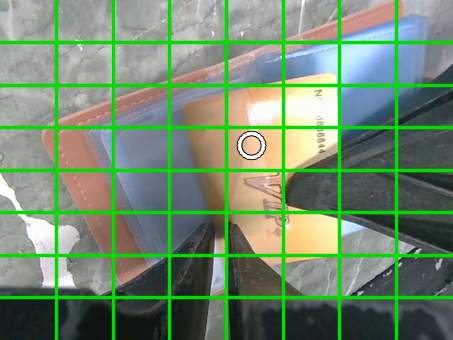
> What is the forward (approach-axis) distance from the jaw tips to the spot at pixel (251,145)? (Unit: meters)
0.020 metres
